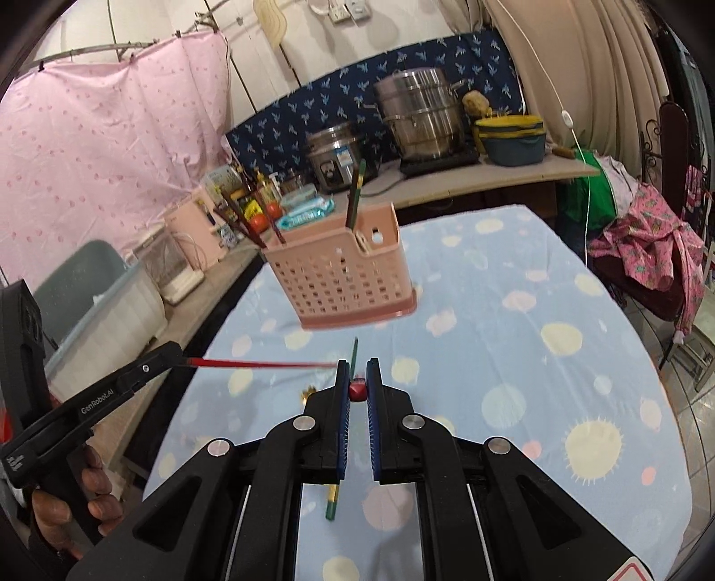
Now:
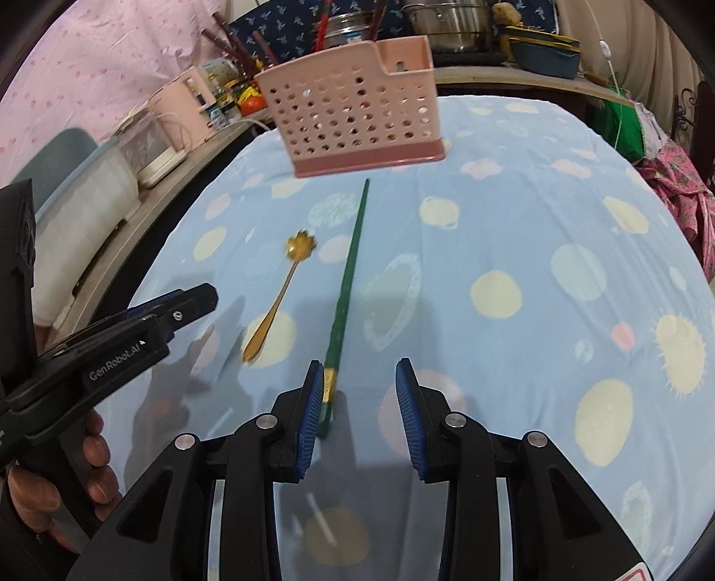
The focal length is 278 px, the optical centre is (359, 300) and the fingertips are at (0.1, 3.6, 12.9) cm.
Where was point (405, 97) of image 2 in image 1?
[379, 271]
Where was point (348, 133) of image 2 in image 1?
[338, 300]
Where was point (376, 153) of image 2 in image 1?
[362, 313]
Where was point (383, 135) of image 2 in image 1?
[365, 300]
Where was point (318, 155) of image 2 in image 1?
[318, 315]
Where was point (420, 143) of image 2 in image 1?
[395, 303]
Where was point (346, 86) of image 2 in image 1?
[333, 265]
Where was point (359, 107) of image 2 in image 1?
[345, 281]
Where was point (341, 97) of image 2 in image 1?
[330, 274]
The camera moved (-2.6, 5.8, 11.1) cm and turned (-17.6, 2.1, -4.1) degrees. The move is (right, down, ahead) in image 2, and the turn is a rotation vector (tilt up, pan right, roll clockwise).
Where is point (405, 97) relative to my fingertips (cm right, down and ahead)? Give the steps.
Same point in image 1: (379, 271)
Lens distortion: too large to triangulate
Depth ~ 21.8 cm
Right of the camera ~ 4.6 cm
Down from the camera ~ -20.1 cm
From the fingertips = (right, down, depth) - fingertips = (4.6, -20.1, 21.8) - (0.1, 3.6, 12.9) = (4.5, -23.7, 8.9) cm
Between the fingers? no
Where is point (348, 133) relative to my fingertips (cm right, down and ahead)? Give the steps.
Same point in image 1: (338, 300)
Lens distortion: too large to triangulate
Depth ~ 25.9 cm
Right of the camera ~ -1.2 cm
Down from the camera ~ -17.9 cm
From the fingertips = (right, down, depth) - fingertips = (-1.2, -17.9, 25.9) - (0.1, 3.6, 12.9) = (-1.3, -21.5, 13.0) cm
Between the fingers? no
